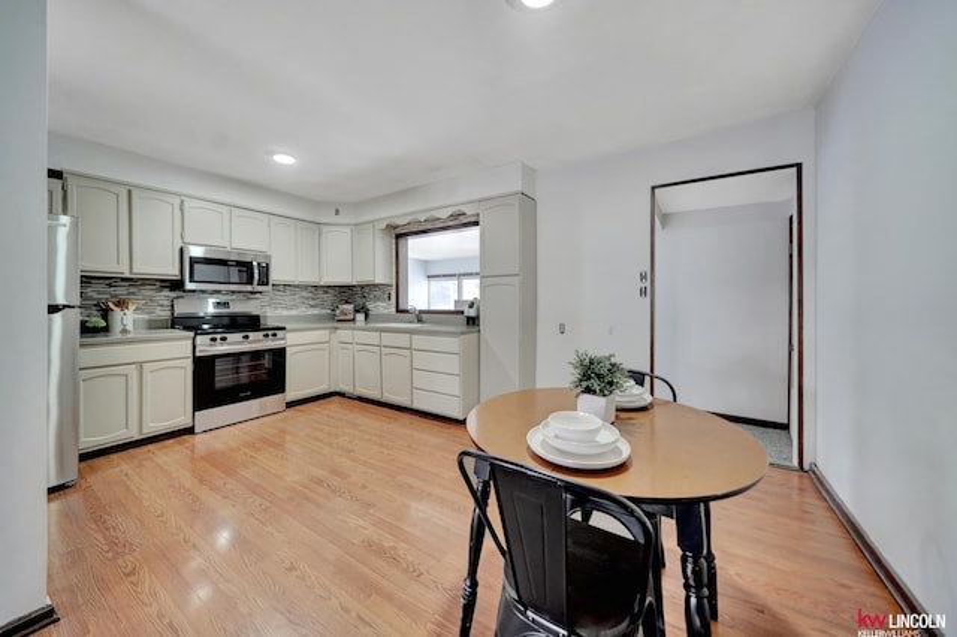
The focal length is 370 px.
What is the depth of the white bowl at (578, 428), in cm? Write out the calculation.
Edges: (546, 419), (601, 431)
Actual size ≈ 16.0 cm
Apparent size = √((601 − 546)² + (431 − 419)²) = 56 px
Depth = focal length × actual size / apparent size = 370 × 16.0 / 56 = 105.7 cm
